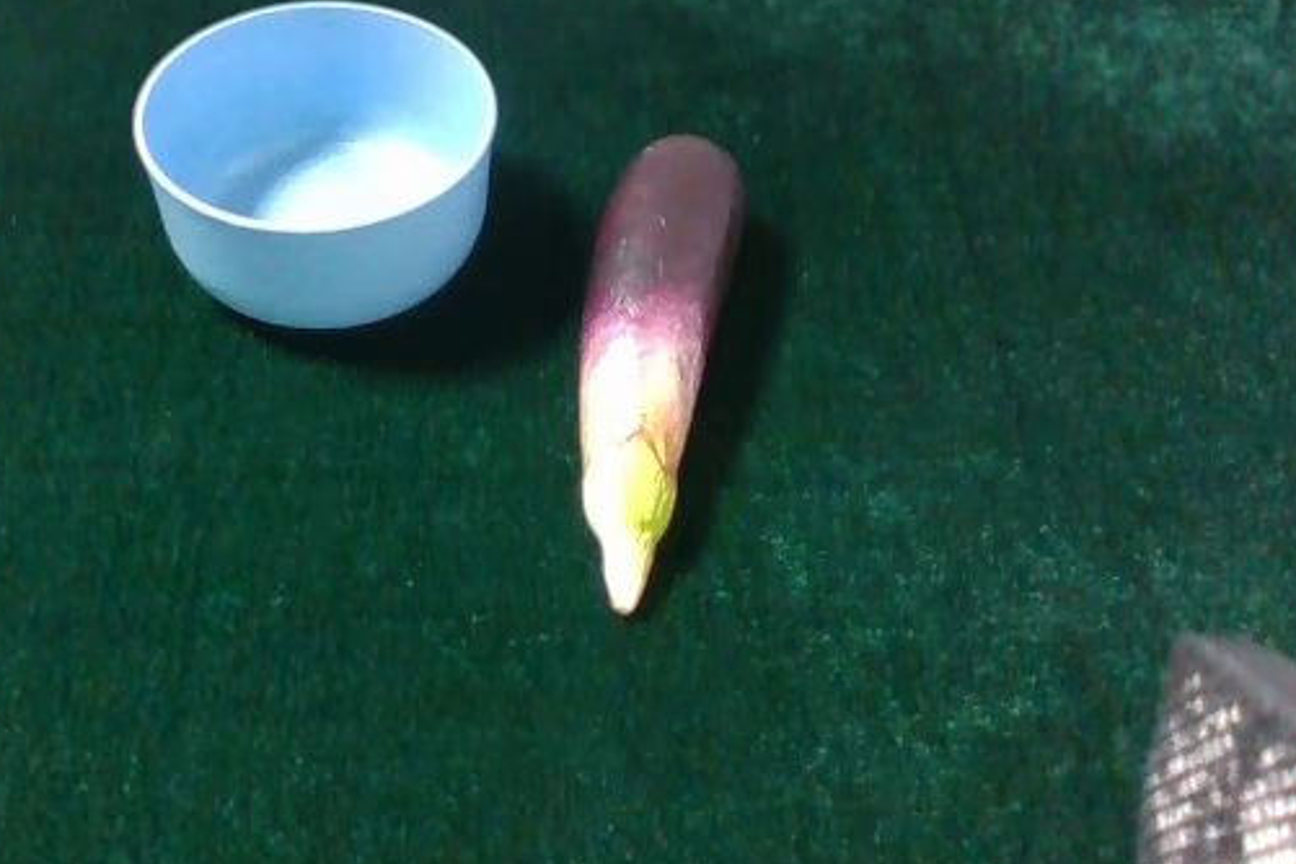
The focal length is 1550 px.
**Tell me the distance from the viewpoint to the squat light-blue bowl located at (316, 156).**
About 55 cm

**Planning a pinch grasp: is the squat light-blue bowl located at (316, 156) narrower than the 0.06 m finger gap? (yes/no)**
No

